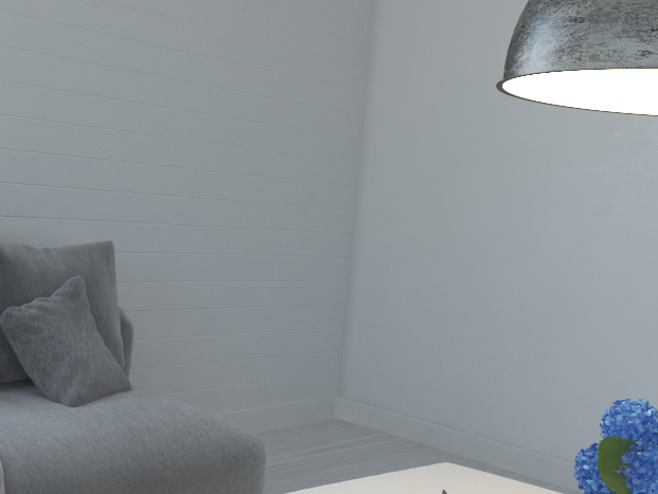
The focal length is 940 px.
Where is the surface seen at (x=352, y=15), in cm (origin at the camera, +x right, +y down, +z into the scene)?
(14, -141, 569)

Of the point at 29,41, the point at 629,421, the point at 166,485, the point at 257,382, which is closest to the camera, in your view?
the point at 629,421

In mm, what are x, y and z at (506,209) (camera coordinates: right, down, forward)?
(966, -203, 5169)

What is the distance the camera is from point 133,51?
4.53 m

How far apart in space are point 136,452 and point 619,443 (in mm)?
1943

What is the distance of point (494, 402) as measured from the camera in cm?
519

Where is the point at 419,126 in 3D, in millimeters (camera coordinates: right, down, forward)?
(533, -714, 5566)

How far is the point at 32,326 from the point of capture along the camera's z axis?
11.6 feet

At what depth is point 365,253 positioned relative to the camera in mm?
5816

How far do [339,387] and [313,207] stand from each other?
118 centimetres

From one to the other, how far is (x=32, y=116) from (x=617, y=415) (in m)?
3.22

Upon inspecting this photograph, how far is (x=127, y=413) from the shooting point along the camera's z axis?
3370 millimetres

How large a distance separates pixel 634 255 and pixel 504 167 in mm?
876

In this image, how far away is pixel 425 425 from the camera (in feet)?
17.9

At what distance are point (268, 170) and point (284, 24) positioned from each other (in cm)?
83

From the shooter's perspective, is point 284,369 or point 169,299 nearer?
point 169,299

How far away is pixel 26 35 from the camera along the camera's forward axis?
4.10 meters

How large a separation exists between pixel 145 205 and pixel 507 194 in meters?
1.96

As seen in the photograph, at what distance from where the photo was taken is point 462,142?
536 cm

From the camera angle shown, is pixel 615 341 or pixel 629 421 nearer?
pixel 629 421

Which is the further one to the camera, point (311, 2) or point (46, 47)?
point (311, 2)

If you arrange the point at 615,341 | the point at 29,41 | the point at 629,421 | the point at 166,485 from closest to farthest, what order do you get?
1. the point at 629,421
2. the point at 166,485
3. the point at 29,41
4. the point at 615,341

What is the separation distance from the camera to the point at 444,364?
17.8ft
